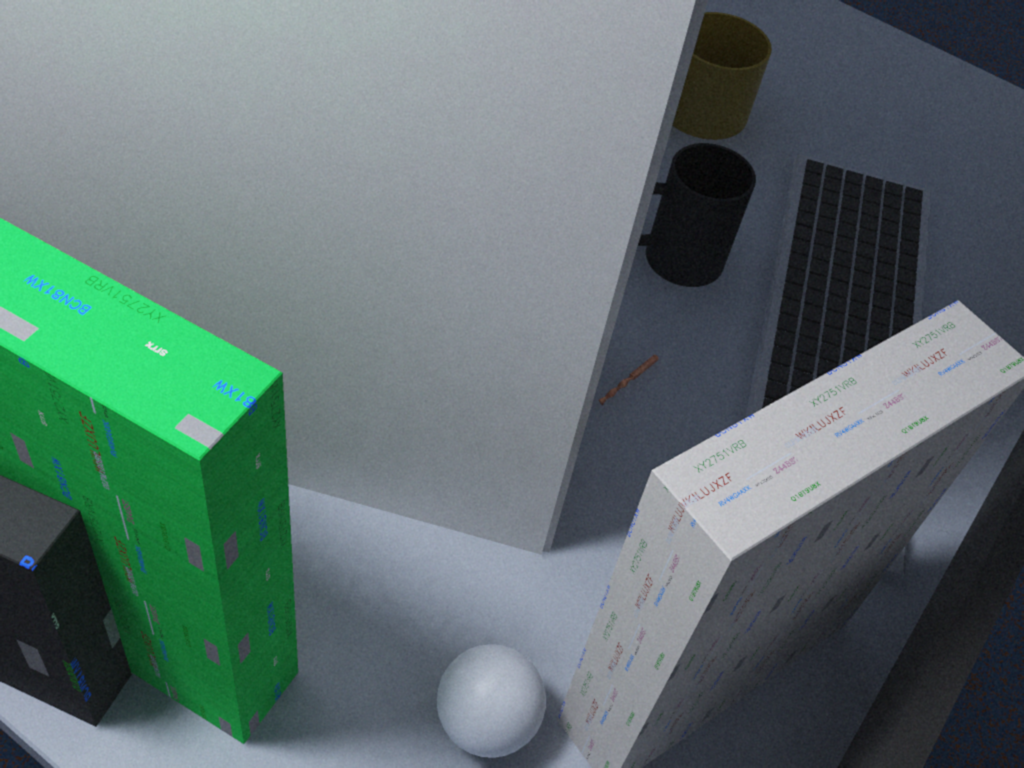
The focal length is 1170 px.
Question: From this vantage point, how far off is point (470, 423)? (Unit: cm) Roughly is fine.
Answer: roughly 72 centimetres

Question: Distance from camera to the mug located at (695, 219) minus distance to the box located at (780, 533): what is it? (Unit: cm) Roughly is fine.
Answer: roughly 43 centimetres

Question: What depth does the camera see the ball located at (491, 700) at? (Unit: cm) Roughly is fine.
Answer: roughly 68 centimetres

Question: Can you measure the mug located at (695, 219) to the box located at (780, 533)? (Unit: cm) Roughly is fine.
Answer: roughly 47 centimetres

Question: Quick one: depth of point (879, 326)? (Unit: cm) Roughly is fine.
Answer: roughly 98 centimetres

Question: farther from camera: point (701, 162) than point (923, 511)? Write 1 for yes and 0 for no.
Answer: 1

